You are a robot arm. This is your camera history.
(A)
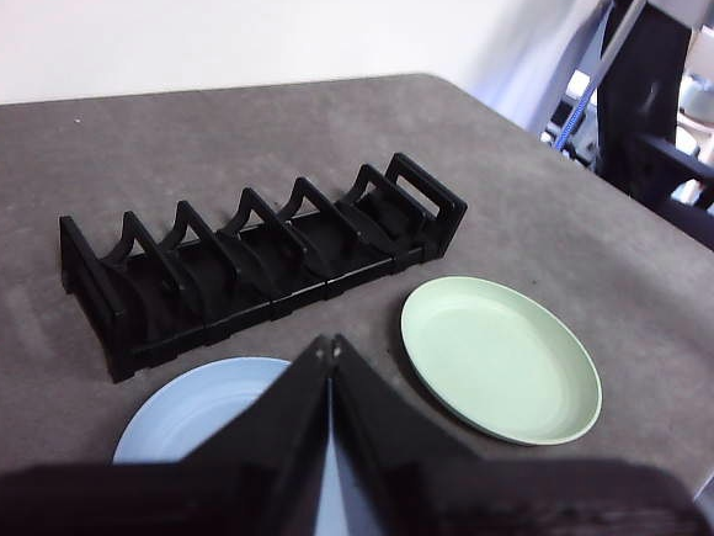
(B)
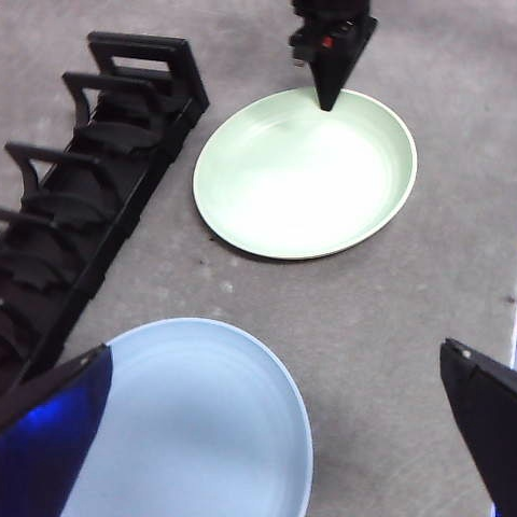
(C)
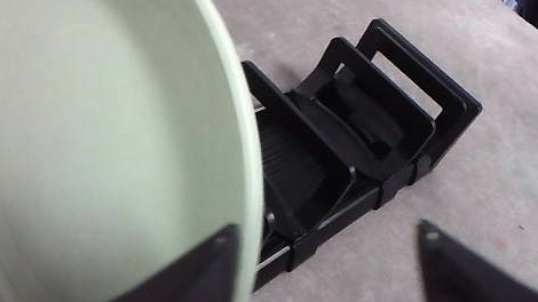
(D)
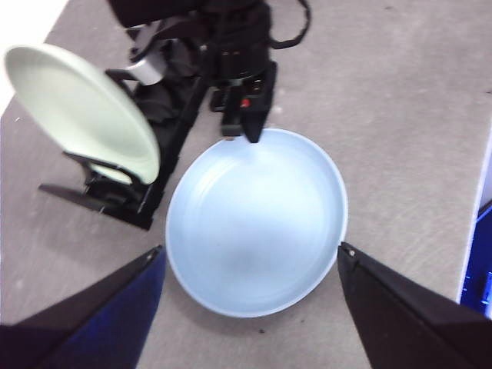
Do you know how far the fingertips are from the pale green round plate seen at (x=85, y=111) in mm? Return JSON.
{"result_mm": 368}
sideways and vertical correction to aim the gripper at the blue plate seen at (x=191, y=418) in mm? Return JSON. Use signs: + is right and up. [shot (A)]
{"right_mm": -104, "up_mm": -202}
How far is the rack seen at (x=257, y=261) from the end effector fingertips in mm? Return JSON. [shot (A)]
{"result_mm": 417}
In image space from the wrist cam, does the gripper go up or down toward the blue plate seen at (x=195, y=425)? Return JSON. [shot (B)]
{"result": "down"}
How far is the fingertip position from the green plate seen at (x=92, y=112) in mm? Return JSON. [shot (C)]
{"result_mm": 119}
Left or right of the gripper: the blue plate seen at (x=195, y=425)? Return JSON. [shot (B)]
{"result": "left"}
